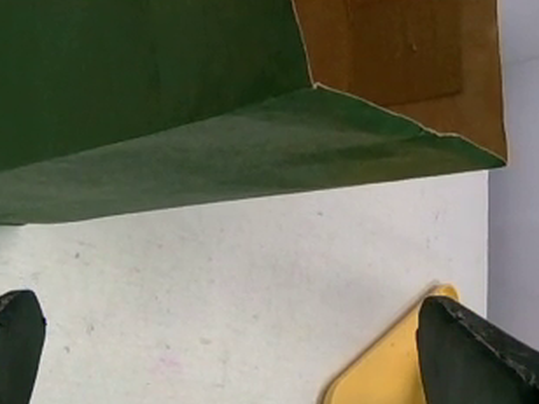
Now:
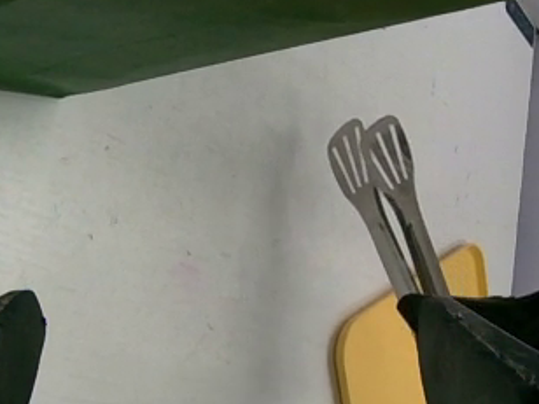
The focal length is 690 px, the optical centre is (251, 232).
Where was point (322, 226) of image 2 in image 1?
[299, 294]
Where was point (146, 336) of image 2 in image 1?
out of view
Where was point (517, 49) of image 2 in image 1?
hidden
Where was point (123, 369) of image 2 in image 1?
out of view
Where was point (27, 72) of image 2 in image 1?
out of view
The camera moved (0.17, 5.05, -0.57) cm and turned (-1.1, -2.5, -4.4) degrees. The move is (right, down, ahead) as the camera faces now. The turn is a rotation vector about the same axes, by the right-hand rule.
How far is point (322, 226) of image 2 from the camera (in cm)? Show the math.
Same point in image 1: (299, 294)
Lens distortion: small
Corrected for the turn = (299, 294) rotated by (1.1, 2.5, 4.4) degrees = (325, 286)
Disparity in y = 286 - 226 = 60 px
Pixels from centre = 286 - 232 = 54 px
Depth = (focal length · move down - pixels from centre · move ahead) / disparity = (690 · 5.05 - 54 · (-0.57)) / 60 = (3484.5 - (-30.78)) / 60 = 3515.28 / 60 = 58.6 cm
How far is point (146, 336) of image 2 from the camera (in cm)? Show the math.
Same point in image 1: out of view, so can't triangulate
Depth ≈ 44.6 cm
